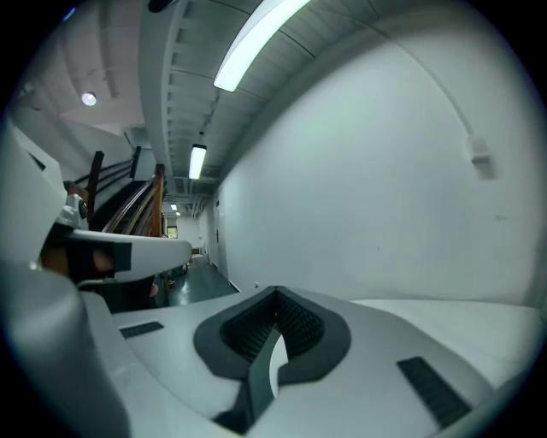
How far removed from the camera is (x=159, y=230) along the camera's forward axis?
1881 mm

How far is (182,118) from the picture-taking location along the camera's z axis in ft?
4.605

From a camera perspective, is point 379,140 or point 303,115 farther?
point 303,115

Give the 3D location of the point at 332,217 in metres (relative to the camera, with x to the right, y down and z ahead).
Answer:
(0.339, -0.015, 0.707)

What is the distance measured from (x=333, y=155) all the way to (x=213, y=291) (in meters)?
2.764

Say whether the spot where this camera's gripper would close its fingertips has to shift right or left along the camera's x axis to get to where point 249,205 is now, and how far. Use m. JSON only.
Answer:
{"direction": "left", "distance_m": 0.298}

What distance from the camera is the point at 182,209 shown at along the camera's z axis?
4.215 meters

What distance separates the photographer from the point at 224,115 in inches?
61.97

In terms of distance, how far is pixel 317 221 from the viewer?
0.794 meters

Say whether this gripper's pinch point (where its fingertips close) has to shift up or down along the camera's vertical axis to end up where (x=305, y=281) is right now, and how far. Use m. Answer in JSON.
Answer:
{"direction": "down", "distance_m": 0.383}

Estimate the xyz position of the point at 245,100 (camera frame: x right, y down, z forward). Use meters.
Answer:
(-0.386, -1.639, 1.377)

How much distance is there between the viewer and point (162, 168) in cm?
200.7

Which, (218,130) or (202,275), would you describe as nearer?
(218,130)

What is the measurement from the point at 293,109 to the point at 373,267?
1.343 meters

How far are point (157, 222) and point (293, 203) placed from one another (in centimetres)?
241.9

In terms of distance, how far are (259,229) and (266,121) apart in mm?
1311

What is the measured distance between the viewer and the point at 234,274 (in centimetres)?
217.8

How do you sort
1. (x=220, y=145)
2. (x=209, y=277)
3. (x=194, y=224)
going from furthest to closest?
(x=194, y=224)
(x=209, y=277)
(x=220, y=145)

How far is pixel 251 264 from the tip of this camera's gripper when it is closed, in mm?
1573

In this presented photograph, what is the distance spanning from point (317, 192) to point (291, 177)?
28.8 centimetres

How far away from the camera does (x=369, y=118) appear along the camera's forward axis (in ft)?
1.596

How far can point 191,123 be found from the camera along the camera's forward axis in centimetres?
155.5

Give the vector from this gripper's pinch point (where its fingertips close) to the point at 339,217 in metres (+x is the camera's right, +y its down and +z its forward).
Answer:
(0.371, -0.068, 0.565)

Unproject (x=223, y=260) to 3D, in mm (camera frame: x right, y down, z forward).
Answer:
(-1166, 928, 2811)

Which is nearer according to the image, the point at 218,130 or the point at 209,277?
the point at 218,130

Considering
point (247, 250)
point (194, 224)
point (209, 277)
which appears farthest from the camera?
point (194, 224)

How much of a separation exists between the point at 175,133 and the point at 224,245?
2360 millimetres
